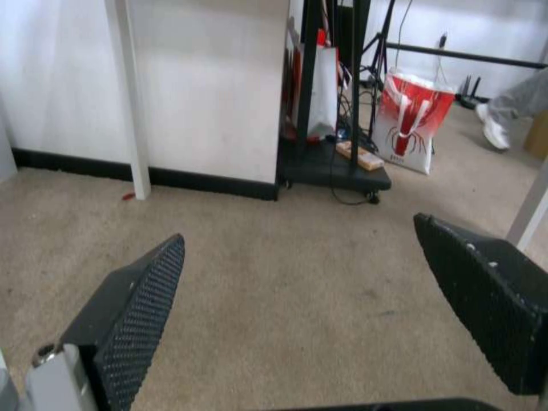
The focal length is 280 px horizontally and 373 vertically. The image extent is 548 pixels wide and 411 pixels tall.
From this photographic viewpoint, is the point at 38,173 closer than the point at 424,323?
No

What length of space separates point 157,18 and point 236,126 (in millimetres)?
311

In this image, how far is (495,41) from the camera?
2569 millimetres

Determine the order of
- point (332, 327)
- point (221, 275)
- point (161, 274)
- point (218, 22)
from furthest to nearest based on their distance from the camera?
1. point (218, 22)
2. point (221, 275)
3. point (332, 327)
4. point (161, 274)

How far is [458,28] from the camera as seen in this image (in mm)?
2547

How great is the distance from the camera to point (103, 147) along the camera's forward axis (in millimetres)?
926

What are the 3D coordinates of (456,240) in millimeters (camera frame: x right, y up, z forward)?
(61, -7, 92)

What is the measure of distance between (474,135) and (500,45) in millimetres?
1282

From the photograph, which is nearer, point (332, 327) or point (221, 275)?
point (332, 327)

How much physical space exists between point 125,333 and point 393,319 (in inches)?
26.19

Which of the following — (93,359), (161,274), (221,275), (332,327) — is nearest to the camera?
(93,359)

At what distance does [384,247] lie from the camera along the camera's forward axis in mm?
842

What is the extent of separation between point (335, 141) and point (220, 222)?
58.8 centimetres

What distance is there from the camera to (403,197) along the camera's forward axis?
1091 mm

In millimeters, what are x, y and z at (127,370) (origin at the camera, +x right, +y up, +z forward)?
(-40, -32, 76)

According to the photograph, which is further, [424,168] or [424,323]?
[424,168]

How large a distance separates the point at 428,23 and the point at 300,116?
7.614 ft

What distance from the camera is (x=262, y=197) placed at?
37.89 inches

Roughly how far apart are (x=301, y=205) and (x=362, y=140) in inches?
18.40

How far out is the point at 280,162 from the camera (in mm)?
1014

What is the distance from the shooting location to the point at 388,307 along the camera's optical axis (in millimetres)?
665

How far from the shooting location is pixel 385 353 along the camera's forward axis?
1.879 feet

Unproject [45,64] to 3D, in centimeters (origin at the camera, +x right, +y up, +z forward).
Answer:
(-68.9, 33.5, 83.1)
